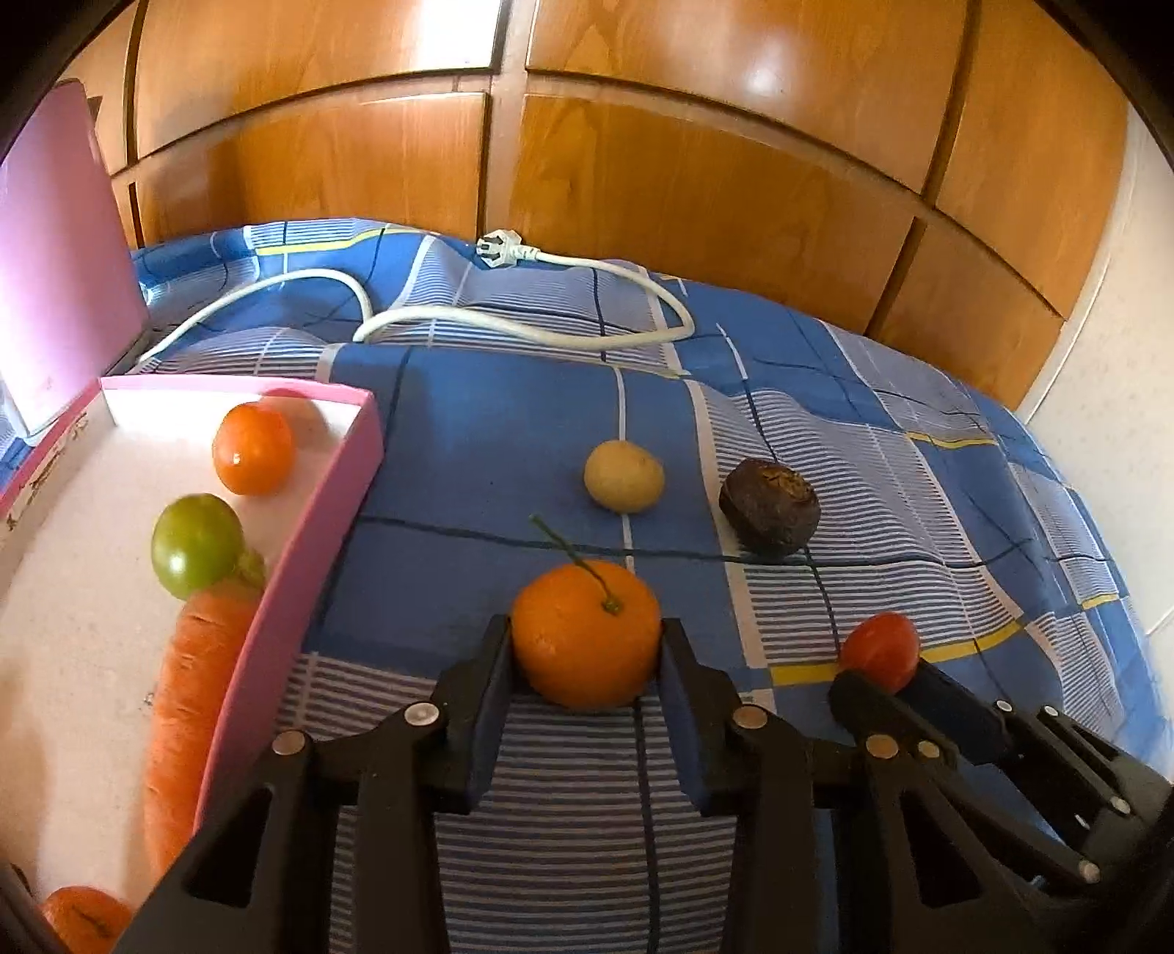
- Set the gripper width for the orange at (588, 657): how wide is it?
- approximately 37 millimetres
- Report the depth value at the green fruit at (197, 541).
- approximately 91 millimetres
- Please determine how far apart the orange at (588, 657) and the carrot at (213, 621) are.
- approximately 92 millimetres
